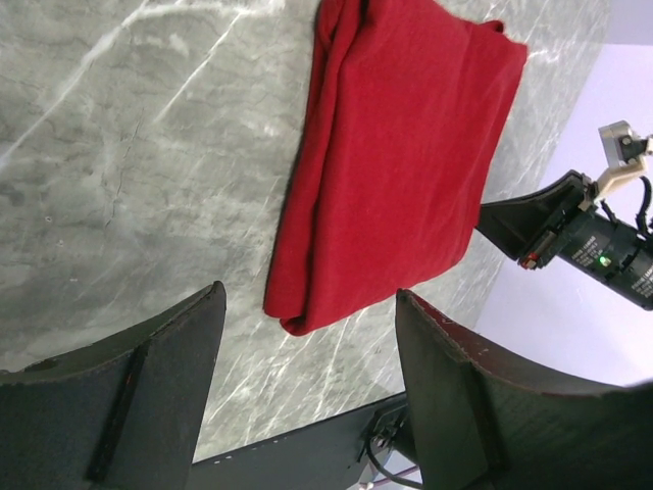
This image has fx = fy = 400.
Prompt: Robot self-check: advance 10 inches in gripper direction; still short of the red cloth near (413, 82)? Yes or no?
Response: No.

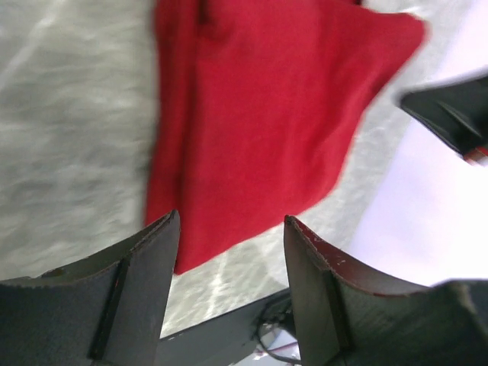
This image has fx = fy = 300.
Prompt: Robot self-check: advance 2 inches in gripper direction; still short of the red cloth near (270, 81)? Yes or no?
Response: Yes.

